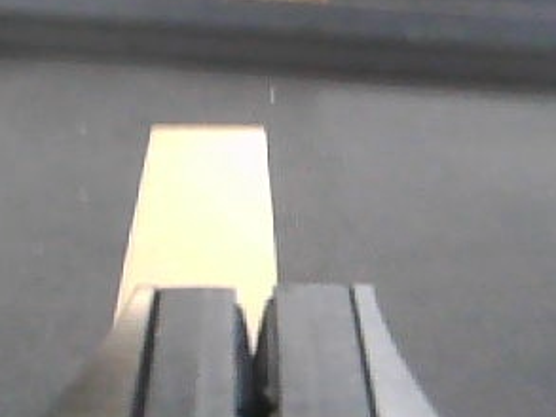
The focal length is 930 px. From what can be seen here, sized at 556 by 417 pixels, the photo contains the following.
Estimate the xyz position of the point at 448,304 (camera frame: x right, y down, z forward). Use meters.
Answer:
(0.107, 0.059, 0.607)

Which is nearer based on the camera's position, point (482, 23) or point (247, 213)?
point (247, 213)

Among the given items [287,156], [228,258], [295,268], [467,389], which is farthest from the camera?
[287,156]

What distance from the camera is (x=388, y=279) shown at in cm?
62.5

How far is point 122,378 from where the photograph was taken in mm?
97

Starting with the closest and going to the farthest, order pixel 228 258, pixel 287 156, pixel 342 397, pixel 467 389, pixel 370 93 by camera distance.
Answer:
pixel 342 397
pixel 228 258
pixel 467 389
pixel 287 156
pixel 370 93

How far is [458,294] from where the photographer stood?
2.024 ft

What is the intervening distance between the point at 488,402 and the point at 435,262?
0.14 meters

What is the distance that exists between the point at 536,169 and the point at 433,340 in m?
0.27

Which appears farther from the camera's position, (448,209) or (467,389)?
(448,209)

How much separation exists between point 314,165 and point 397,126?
0.406 feet

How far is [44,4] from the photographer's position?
90.0 cm

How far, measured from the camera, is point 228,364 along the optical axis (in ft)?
0.32

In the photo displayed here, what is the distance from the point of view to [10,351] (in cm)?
52.6

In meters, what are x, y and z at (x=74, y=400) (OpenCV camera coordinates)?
(-0.020, 0.019, 0.094)

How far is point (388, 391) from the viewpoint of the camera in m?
0.10

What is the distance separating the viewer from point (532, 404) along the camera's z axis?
53.2cm

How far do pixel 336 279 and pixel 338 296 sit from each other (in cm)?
50.8

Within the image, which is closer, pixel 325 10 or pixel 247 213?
pixel 247 213

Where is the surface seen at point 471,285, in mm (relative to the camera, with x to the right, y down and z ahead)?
(126, 49, 628)

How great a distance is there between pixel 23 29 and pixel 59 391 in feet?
1.69

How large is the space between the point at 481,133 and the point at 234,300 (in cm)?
76.6

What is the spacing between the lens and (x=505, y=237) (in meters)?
0.69
